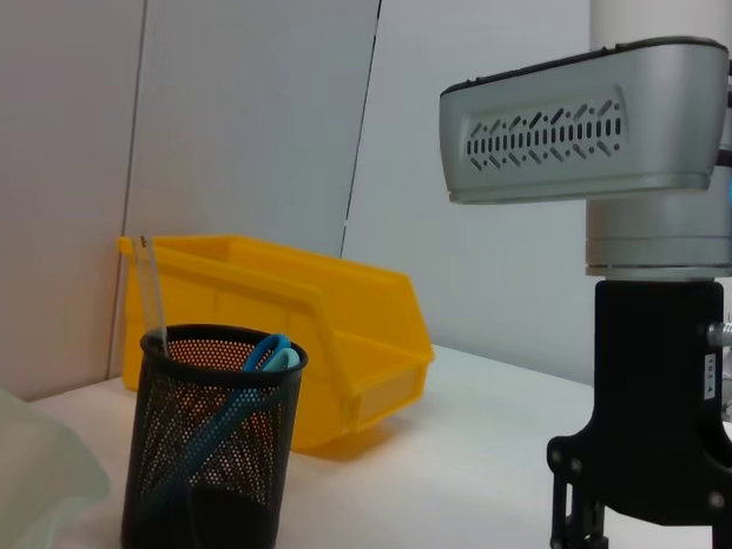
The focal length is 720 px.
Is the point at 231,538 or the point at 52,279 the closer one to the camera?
the point at 231,538

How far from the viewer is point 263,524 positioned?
35.7 centimetres

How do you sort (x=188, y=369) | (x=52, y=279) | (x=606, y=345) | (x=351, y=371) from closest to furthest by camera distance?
1. (x=606, y=345)
2. (x=188, y=369)
3. (x=52, y=279)
4. (x=351, y=371)

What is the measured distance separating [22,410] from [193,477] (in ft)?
0.35

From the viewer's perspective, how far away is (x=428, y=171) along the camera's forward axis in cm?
88.4

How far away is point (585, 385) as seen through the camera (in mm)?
794

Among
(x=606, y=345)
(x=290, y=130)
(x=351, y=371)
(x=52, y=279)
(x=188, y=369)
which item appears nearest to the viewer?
(x=606, y=345)

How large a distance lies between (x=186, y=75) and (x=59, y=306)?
215 mm

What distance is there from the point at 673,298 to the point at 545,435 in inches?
15.95

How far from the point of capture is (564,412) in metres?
0.69

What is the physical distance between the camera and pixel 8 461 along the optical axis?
0.35 m

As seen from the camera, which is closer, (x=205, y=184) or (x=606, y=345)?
(x=606, y=345)

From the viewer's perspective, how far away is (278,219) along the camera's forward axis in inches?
30.58

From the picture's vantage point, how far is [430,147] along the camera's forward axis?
880mm

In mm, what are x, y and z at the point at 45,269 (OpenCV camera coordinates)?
(-228, -4, 511)

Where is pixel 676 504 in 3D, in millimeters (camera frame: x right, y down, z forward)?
(103, 77, 241)

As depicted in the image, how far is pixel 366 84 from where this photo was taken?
895mm

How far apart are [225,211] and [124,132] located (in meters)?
0.15

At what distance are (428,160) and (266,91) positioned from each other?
9.91 inches

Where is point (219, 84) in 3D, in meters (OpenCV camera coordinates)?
(-0.130, -0.169, 0.639)

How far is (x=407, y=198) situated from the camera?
89.8 cm

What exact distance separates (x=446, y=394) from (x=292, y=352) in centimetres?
35.1

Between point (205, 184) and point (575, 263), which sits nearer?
point (205, 184)
